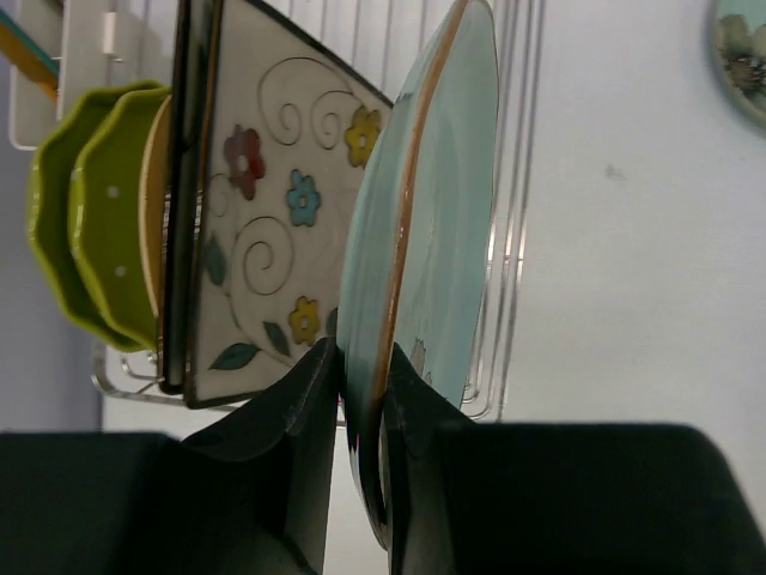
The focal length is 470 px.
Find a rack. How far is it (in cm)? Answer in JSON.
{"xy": [128, 48], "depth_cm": 34.4}
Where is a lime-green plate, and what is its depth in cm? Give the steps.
Position in the image: (104, 244)
Opposite edges: (110, 326), (122, 96)
Size in the image = √((122 − 110)² + (326 − 96)²) = 230 px
True size ≈ 13.9 cm
Distance = focal length × true size ÷ size in the image = 470 × 13.9 ÷ 230 = 28.4 cm
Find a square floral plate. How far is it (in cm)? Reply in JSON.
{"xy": [293, 122], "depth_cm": 27.8}
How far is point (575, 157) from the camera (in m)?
0.41
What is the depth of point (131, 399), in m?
0.47
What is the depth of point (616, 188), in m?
0.41
